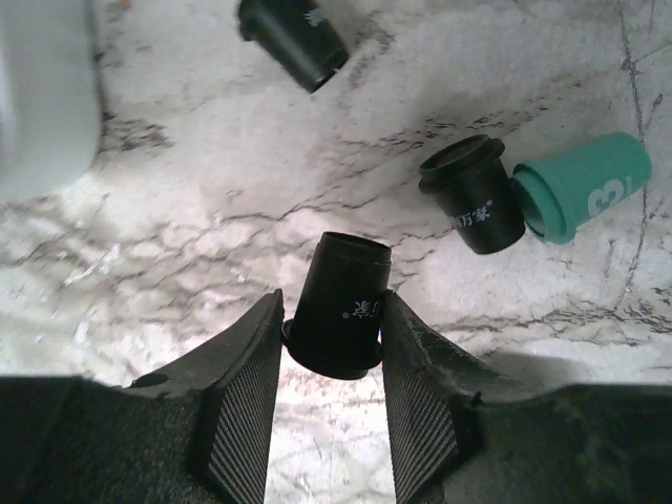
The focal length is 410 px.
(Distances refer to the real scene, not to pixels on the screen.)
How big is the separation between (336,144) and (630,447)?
17.9cm

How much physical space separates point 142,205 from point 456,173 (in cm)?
16.5

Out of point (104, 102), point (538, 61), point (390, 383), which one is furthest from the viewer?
point (104, 102)

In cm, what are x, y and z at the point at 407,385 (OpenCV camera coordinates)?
(1.5, 2.8, 8.7)

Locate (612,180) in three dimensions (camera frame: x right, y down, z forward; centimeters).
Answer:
(10.0, -2.7, 14.9)

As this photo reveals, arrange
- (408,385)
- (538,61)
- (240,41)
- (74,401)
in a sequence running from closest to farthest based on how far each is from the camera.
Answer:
1. (74,401)
2. (408,385)
3. (538,61)
4. (240,41)

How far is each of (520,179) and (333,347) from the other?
3.80 inches

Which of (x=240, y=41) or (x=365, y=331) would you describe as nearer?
(x=365, y=331)

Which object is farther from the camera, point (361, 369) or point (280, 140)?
point (280, 140)

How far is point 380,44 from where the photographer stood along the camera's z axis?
181mm

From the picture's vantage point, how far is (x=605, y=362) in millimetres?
191

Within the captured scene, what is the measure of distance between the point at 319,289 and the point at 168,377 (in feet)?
0.209

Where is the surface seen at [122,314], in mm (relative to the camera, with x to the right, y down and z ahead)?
(-127, 35, 240)

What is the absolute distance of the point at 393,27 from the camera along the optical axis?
0.587ft

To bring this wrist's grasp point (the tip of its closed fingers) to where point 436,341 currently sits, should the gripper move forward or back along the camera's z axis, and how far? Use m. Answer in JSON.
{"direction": "back", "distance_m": 0.051}

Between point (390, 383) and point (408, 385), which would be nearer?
point (408, 385)

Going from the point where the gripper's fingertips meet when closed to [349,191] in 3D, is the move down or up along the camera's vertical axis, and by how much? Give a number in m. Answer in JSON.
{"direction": "up", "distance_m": 0.048}

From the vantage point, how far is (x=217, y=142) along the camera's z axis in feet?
0.676

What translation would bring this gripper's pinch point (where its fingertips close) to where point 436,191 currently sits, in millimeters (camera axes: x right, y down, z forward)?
(44, -43, 14)

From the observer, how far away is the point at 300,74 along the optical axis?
17.0 centimetres

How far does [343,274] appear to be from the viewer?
0.128 metres

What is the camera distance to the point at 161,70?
0.670 ft

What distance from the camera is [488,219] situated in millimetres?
161

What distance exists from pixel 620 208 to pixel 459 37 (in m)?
0.101

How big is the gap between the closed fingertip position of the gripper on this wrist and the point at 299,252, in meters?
0.065

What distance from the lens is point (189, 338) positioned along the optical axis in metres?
0.234

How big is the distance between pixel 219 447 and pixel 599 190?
0.152 m
